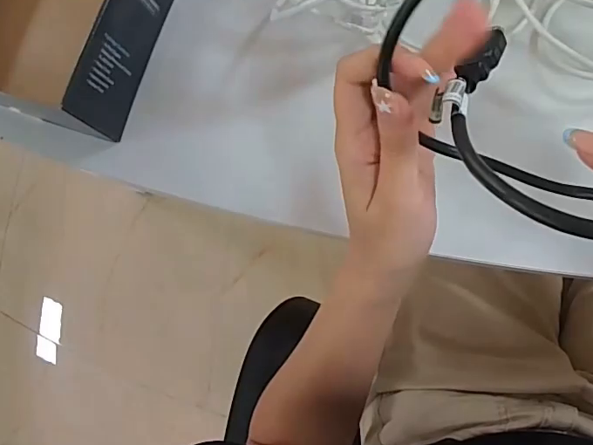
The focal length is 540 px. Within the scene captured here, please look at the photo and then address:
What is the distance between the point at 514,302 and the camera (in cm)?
49.9

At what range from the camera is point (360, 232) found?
0.263 m

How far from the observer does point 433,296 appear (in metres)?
0.535

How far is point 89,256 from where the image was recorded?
4.780 ft

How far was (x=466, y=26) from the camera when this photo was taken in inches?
13.78

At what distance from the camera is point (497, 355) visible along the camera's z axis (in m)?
0.476
